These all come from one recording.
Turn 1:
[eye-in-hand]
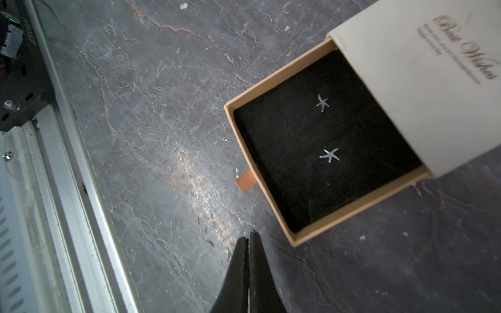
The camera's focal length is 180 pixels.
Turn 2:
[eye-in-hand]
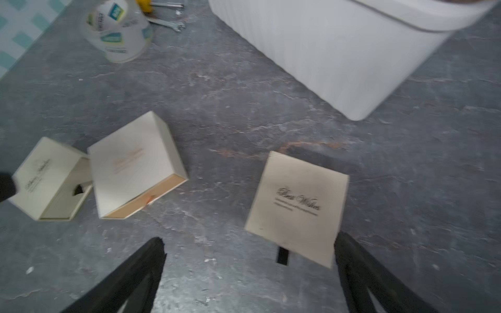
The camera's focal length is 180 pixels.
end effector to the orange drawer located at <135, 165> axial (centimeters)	11.5
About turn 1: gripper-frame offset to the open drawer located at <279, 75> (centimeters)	right by 2.1, then up by 7.8, then forward by 6.5
